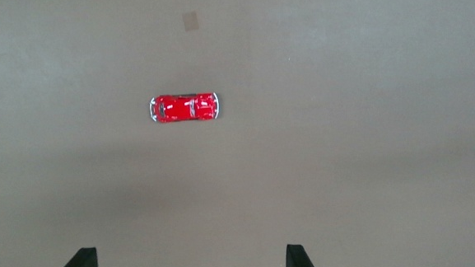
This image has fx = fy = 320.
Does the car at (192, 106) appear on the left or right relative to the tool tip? That's left.
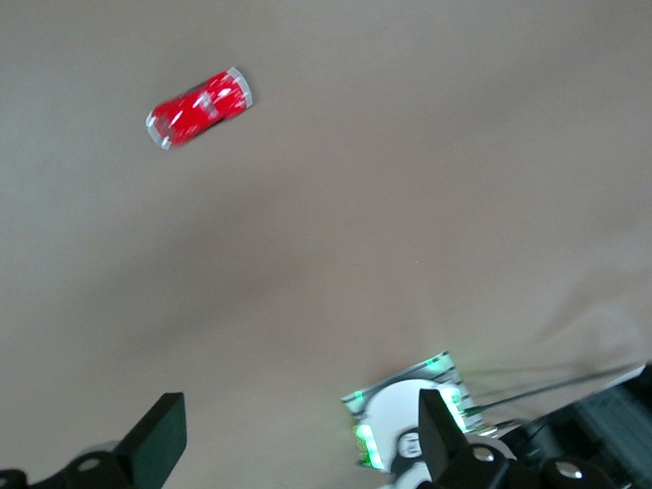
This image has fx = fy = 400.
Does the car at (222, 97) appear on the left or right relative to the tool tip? That's left.
